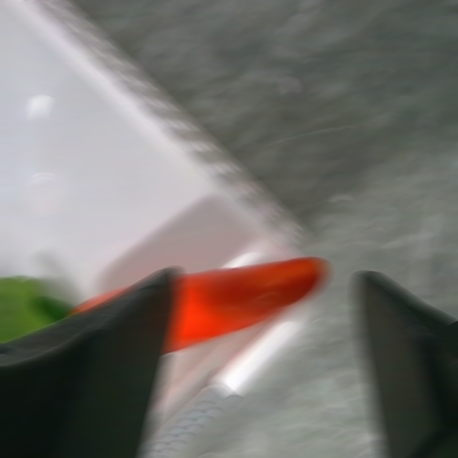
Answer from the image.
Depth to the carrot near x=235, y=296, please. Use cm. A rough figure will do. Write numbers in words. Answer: sixteen centimetres
